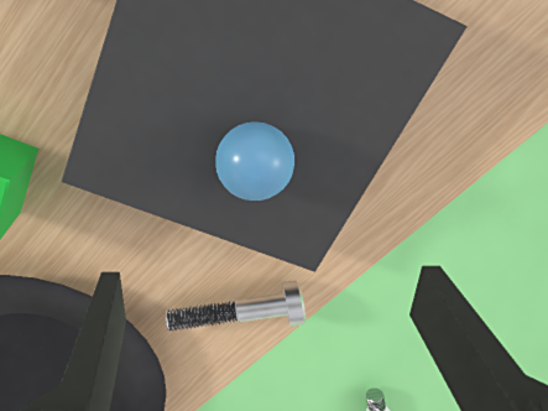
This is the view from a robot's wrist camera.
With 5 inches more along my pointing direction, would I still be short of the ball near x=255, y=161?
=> No
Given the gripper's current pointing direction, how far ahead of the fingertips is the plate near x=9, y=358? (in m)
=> That'd be 0.155 metres.
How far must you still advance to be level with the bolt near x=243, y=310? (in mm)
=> Close to 138 millimetres.
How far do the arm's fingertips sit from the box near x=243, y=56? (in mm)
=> About 137 millimetres.
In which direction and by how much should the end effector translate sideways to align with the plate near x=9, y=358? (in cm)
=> About 17.2 centimetres left.
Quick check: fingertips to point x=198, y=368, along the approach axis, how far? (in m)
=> Roughly 0.156 metres ahead of the tips.
